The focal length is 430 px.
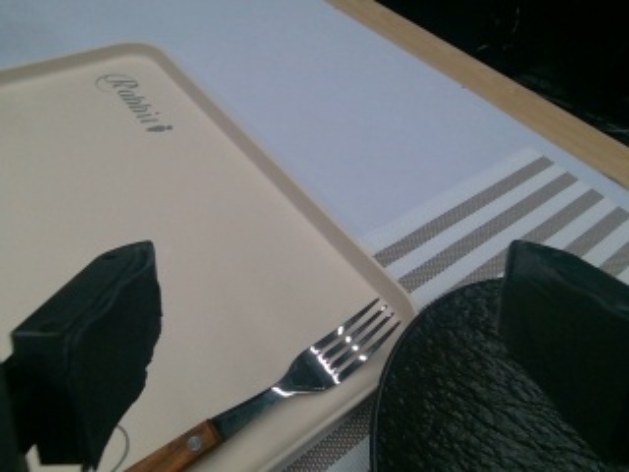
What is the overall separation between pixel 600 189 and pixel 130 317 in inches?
14.98

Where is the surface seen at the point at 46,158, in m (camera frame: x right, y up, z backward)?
(-0.193, 0.056, -0.294)

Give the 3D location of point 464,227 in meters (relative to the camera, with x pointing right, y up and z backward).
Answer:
(0.104, 0.006, -0.304)

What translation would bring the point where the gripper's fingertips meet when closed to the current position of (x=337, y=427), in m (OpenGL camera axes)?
(0.008, -0.084, -0.094)

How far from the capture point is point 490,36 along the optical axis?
1768mm

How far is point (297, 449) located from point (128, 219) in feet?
0.57

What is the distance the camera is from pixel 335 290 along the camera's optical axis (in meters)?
0.25

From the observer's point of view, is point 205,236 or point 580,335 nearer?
point 580,335

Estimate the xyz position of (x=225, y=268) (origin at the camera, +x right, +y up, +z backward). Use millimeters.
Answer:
(-54, -20, -254)

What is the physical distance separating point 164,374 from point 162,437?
30 millimetres

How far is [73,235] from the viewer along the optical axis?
10.04 inches

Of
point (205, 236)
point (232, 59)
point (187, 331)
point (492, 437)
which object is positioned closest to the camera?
point (492, 437)

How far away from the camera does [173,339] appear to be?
221 mm

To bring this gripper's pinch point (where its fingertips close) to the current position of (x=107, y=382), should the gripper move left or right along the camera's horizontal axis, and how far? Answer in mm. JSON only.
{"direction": "left", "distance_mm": 37}

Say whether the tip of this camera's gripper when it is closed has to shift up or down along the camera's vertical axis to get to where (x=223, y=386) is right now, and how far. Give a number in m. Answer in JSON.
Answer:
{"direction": "down", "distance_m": 0.066}

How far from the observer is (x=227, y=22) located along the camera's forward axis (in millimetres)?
460

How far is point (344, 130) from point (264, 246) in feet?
0.47

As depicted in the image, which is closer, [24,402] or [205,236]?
[24,402]

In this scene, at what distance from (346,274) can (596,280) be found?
19.0 centimetres

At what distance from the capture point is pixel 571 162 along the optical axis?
370 mm

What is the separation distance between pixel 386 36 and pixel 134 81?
28.7cm

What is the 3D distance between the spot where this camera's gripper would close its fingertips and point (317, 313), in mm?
135

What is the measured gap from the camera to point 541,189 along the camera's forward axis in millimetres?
340

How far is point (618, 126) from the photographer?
1.63m

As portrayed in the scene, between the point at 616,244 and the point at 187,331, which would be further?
the point at 616,244

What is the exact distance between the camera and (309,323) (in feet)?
0.78

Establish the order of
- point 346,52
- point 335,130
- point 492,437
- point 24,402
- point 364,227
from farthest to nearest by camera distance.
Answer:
point 346,52
point 335,130
point 364,227
point 492,437
point 24,402
